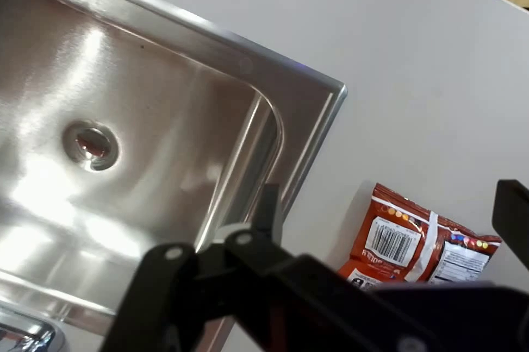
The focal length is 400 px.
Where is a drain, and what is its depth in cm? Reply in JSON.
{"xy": [90, 146], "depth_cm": 49.0}
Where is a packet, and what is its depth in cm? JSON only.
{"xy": [414, 246], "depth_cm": 34.8}
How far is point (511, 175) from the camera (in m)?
0.357
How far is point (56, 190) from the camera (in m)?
0.510
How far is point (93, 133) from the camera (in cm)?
48.3
